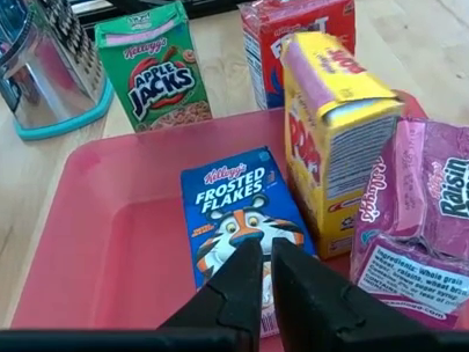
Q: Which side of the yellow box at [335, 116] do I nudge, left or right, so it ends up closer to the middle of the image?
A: Right.
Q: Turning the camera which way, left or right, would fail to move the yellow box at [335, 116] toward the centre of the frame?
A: Left.
